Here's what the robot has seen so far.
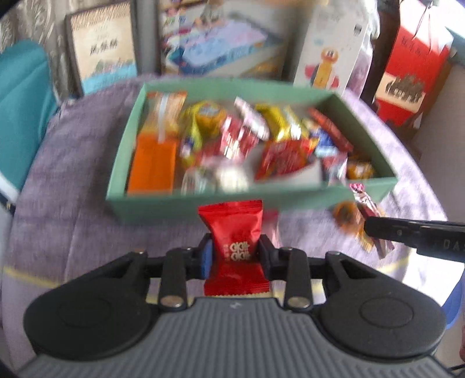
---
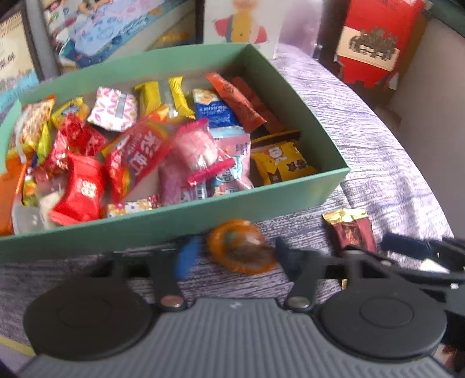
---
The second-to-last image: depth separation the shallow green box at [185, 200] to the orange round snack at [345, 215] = 49 millimetres
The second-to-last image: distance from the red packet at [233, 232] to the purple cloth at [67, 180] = 283 millimetres
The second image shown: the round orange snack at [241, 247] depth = 143 millimetres
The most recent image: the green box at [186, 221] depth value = 135 millimetres
